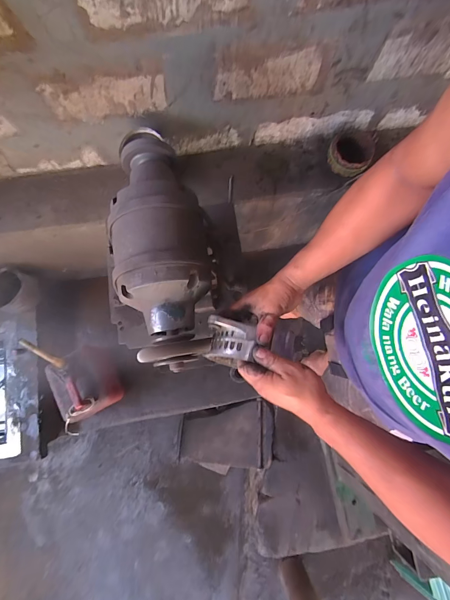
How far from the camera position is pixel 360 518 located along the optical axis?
4.132 ft

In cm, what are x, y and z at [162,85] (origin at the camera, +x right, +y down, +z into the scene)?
(-15.9, -54.2, 77.2)

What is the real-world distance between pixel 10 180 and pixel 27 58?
1.527ft

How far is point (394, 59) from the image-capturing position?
2.837 feet

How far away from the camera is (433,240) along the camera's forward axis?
28.1cm

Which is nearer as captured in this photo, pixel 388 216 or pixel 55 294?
pixel 388 216

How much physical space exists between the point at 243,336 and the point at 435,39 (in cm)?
98.1

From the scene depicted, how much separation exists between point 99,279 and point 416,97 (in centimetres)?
145.3

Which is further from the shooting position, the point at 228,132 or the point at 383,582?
the point at 383,582

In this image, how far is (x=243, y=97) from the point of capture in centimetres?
86.8

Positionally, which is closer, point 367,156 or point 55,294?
point 367,156

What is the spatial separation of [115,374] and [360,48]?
133.6 cm

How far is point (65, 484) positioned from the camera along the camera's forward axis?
85.28 inches

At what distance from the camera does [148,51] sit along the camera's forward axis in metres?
0.671

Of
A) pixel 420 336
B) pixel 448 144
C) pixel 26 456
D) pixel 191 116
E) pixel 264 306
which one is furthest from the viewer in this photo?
pixel 26 456

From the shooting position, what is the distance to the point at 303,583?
1.593m

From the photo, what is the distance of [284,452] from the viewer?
4.533 feet

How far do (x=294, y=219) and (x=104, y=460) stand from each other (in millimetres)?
2026

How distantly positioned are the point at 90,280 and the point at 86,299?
8.9cm

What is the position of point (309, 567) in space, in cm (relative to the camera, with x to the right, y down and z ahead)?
(49.8, 158.3, 188.0)

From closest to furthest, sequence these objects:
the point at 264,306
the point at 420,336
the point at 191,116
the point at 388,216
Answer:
the point at 420,336
the point at 388,216
the point at 264,306
the point at 191,116

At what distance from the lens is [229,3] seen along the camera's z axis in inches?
25.04

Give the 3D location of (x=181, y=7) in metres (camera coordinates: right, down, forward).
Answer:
(-0.089, -0.594, 0.618)
